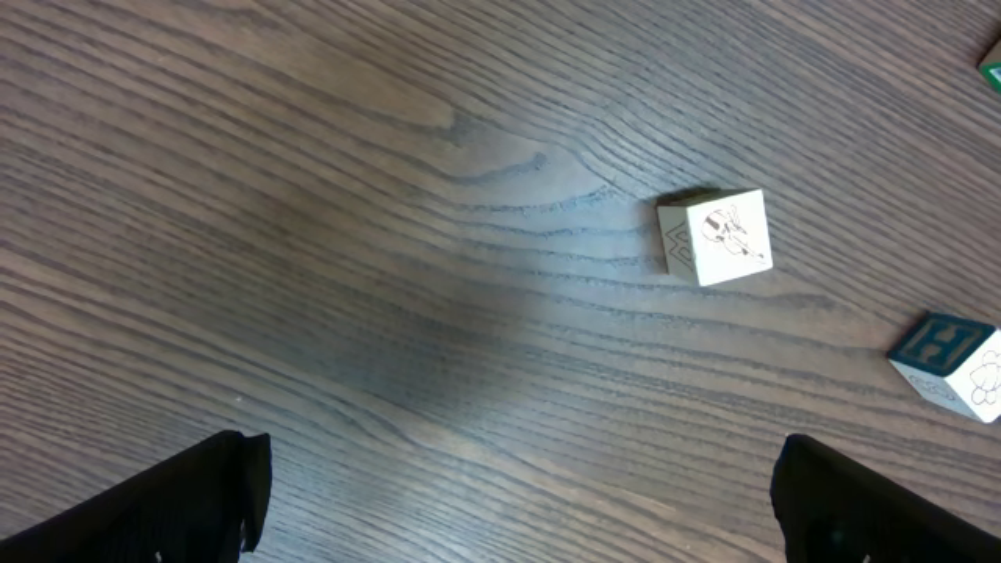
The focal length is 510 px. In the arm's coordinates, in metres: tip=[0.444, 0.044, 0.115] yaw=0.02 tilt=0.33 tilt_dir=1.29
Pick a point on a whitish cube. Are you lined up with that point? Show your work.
Whitish cube: at (717, 236)
Where the gripper would land: (470, 322)
Error right in the image: about 0.090 m
Error up in the image: about 0.038 m
Image right, in the arm's axes = (cos(yaw), sin(yaw)) = (cos(0.02), sin(0.02)) = (1.000, 0.020)
Image up, in the arm's axes = (-sin(yaw), cos(yaw)) = (-0.020, 1.000)
Move = error right * image right + error up * image up = 0.090 * (1.000, 0.020) + 0.038 * (-0.020, 1.000) = (0.089, 0.040) m
Target = tip + move = (0.444, 0.044) + (0.089, 0.040) = (0.533, 0.084) m
Length of the move = sqrt(0.089^2 + 0.040^2) = 0.098 m
Lined up (within 0.02 m)? 0.098 >= 0.02, so no
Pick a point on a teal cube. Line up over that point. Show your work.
Teal cube: at (950, 360)
Where the gripper would land: (470, 322)
Error right in the image: about 0.203 m
Error up in the image: about -0.014 m
Image right, in the arm's axes = (cos(yaw), sin(yaw)) = (cos(0.02), sin(0.02)) = (1.000, 0.020)
Image up, in the arm's axes = (-sin(yaw), cos(yaw)) = (-0.020, 1.000)
Move = error right * image right + error up * image up = 0.203 * (1.000, 0.020) + (-0.014) * (-0.020, 1.000) = (0.203, -0.010) m
Target = tip + move = (0.444, 0.044) + (0.203, -0.010) = (0.647, 0.034) m
Length of the move = sqrt(0.203^2 + (-0.010)^2) = 0.203 m
Already lined up (within 0.02 m)? 0.203 >= 0.02, so no
